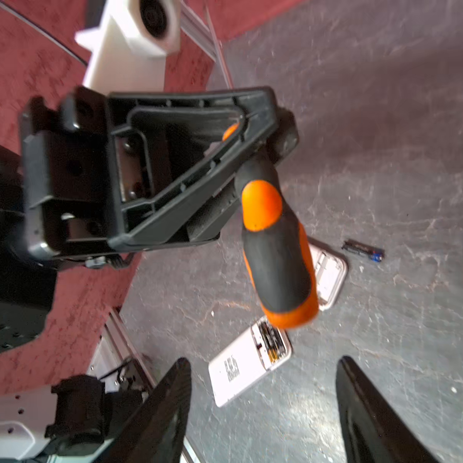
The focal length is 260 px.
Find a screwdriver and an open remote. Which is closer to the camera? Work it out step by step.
Screwdriver: at (276, 248), depth ≈ 9.0 cm
Open remote: at (245, 369), depth ≈ 31.6 cm
Depths: 9.0 < 31.6
Closer: screwdriver
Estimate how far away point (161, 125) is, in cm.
12.5
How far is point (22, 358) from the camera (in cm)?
58.0
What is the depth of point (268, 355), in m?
0.305
